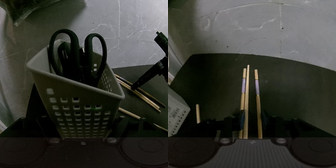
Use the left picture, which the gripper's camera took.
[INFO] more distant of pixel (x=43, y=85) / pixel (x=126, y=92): Pixel (x=126, y=92)
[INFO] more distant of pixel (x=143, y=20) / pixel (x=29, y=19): Pixel (x=143, y=20)
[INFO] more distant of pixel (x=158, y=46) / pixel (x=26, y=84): Pixel (x=158, y=46)
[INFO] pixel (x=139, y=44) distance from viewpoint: 0.396 meters
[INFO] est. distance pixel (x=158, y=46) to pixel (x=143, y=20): 0.208 meters
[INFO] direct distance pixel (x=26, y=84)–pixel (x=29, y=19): 0.265 meters
